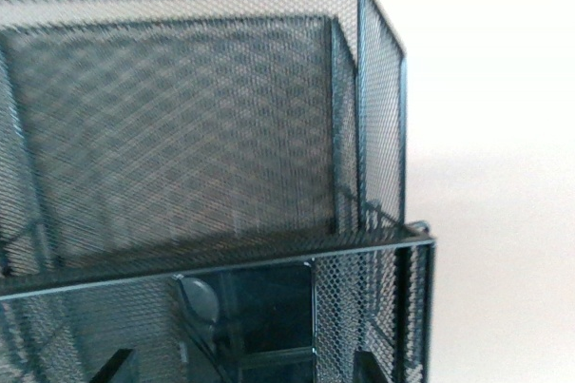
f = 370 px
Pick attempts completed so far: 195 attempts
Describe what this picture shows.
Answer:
A black metal mesh organizer with a glossy dark panel at its lower front stands against a pale, plain background, with dark gripper tips at the bottom edge.
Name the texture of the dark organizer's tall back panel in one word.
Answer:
Mesh
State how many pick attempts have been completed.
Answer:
195 attempts
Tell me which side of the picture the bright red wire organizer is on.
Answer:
The organizer is black, not red; it's on the left.
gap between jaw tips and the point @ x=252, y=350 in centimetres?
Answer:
About 3.1 cm straight-line.
